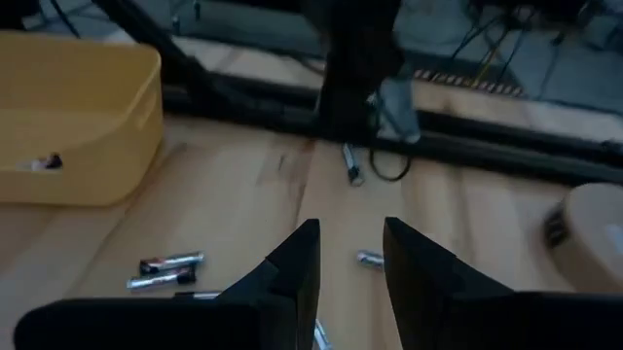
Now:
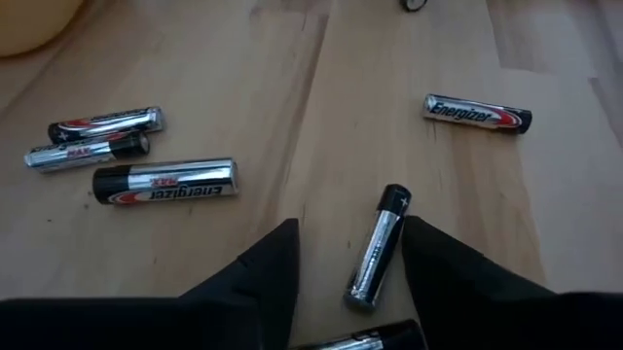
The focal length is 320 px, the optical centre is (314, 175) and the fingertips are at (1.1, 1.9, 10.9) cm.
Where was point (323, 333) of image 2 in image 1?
out of view
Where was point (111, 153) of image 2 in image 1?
[177, 281]
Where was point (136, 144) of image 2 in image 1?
[193, 276]
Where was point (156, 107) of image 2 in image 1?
[202, 251]
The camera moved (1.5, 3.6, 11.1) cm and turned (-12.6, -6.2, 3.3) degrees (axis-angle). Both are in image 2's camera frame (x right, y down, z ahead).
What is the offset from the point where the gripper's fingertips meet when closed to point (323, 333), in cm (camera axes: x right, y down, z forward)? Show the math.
Match in image 1: out of view, so can't triangulate
Depth by eye: about 9.6 cm
Right of the camera = (x - centre x) * depth / focal length = (323 - 314) * 9.6 / 320 = 0.3 cm
Down from the camera = (y - centre y) * depth / focal length = (333 - 175) * 9.6 / 320 = 4.7 cm
Offset = (right, down, depth) - fingertips = (0.3, 4.7, 9.6) - (1.1, 1.9, 10.9) = (-0.8, 2.8, -1.3) cm
Between the fingers? no
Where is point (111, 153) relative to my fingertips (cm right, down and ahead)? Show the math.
Match in image 1: (177, 281)
Lens distortion: small
Corrected for the turn = (177, 281) rotated by (12.6, 6.2, -3.3) degrees = (226, 211)
Disparity in x = 226 - 111 = 115 px
Pixels from centre = 226 - 314 = -88 px
Depth = (focal length * move right - pixels from centre * move ahead) / disparity = (320 * 1.5 - (-88) * 11.1) / 115 = (480 - (-976.8)) / 115 = 1456.8 / 115 = 12.7 cm
Right of the camera = (x - centre x) * depth / focal length = (111 - 314) * 12.7 / 320 = -8.1 cm
Down from the camera = (y - centre y) * depth / focal length = (153 - 175) * 12.7 / 320 = -0.9 cm
Offset = (right, down, depth) - fingertips = (-8.1, -0.9, 12.7) - (1.1, 1.9, 10.9) = (-9.2, -2.8, 1.8) cm
Between the fingers? no
